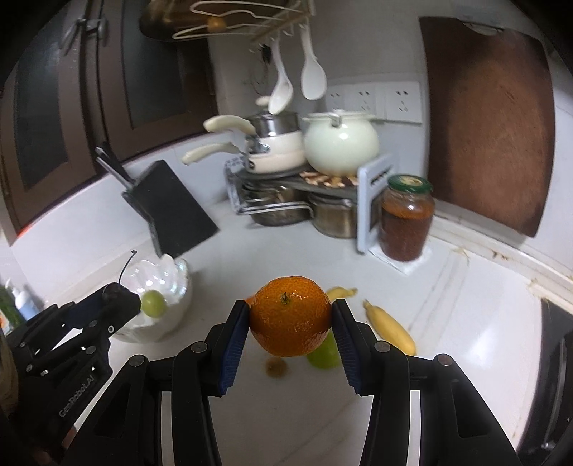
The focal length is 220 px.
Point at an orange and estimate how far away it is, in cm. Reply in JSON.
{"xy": [289, 316], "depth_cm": 10.5}
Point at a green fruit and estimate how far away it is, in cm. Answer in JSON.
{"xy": [325, 356], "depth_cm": 22.0}
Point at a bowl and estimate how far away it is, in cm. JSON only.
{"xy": [170, 277], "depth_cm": 37.8}
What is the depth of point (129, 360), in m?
0.062
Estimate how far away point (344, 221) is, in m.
0.444
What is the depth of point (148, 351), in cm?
27.6
